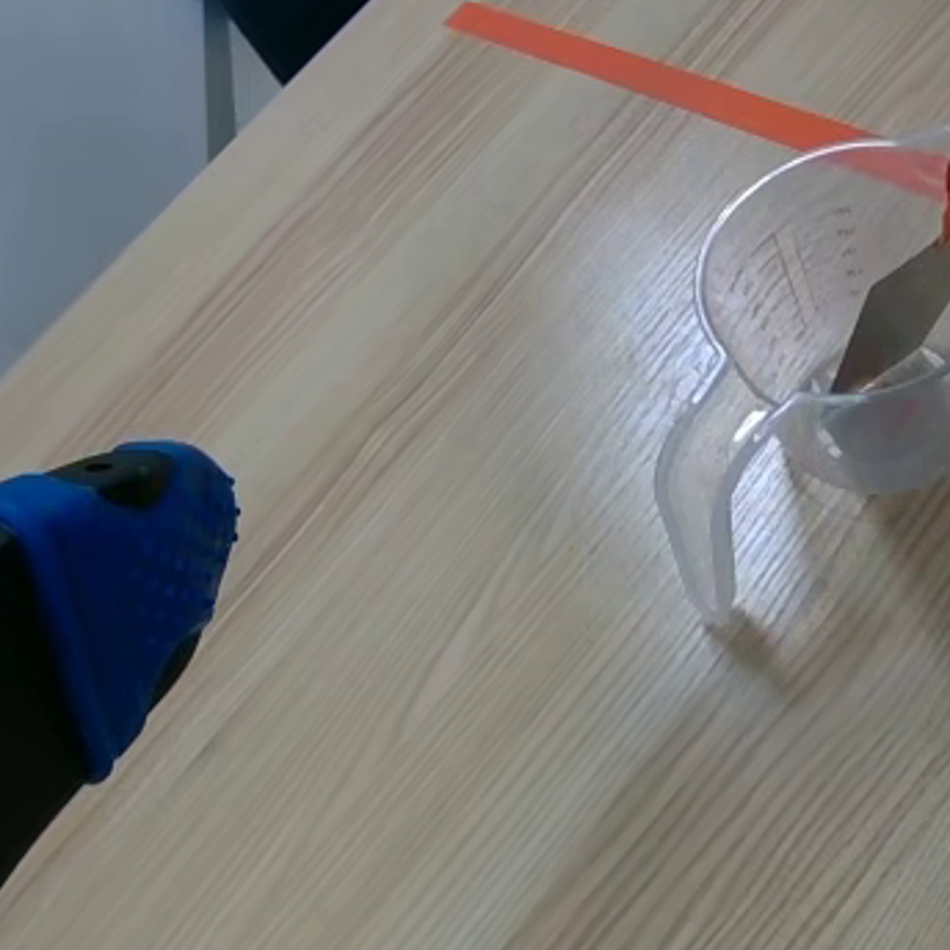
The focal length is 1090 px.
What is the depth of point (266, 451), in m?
0.47
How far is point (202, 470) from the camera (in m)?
0.10
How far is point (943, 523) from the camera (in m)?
0.35
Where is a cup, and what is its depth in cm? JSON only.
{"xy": [793, 258], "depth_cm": 36.2}
